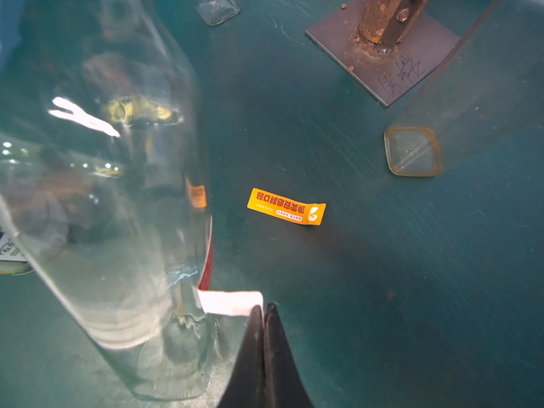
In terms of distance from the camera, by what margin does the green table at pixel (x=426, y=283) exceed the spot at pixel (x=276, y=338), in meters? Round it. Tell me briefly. Approximately 0.15 meters.
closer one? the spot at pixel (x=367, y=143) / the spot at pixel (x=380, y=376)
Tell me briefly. It looks like the spot at pixel (x=380, y=376) is nearer.
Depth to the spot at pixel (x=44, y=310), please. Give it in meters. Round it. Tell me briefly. That's 0.21 meters.
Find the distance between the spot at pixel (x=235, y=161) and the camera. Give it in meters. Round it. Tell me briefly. Approximately 0.25 meters.
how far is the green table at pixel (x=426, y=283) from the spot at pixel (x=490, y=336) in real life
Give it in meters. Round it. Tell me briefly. ~0.06 meters
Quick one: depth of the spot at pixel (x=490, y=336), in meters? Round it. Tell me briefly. Roughly 0.21 meters from the viewpoint.
